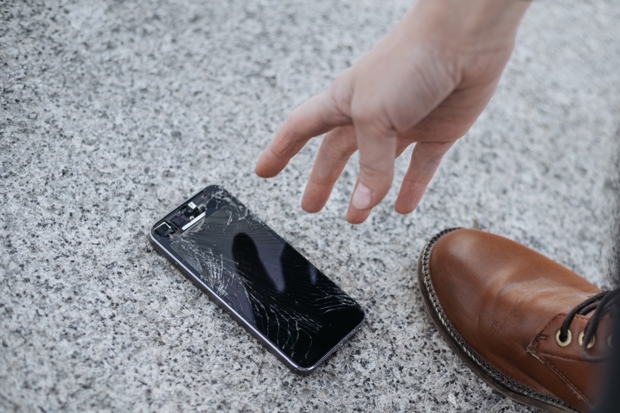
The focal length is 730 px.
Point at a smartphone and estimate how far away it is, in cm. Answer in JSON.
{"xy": [257, 278], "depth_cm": 42.6}
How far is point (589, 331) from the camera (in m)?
0.382
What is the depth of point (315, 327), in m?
0.415
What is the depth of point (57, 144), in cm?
45.8
